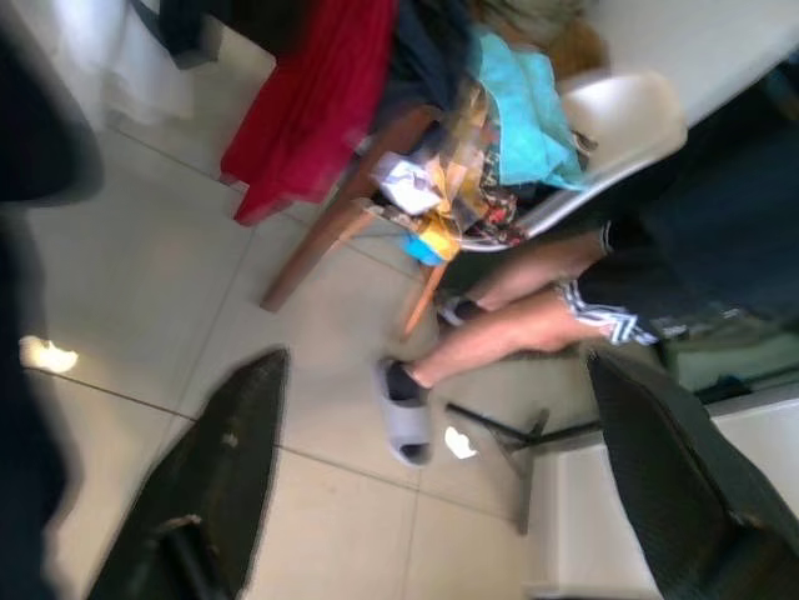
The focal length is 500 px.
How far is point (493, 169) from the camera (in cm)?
80.9
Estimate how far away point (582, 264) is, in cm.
105.5
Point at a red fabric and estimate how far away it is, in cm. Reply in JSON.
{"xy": [306, 121], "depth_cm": 59.2}
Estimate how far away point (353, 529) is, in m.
0.923
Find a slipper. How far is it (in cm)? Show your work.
Location: (408, 419)
Endpoints: (383, 417), (429, 407)
Size in pixels = √((429 − 383)² + (417 − 407)²) = 47 px
Actual size ≈ 10.3 cm
Distance from the camera = focal length × actual size / size in pixels = 500 × 10.3 / 47 = 109.6 cm
